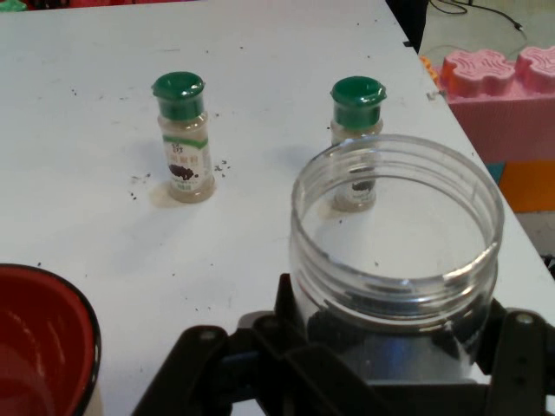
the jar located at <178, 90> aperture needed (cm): 3.3
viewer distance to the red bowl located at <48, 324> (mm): 311
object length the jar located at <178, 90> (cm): 10.8
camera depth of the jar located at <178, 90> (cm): 38.0
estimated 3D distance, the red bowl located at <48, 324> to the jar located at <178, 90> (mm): 180
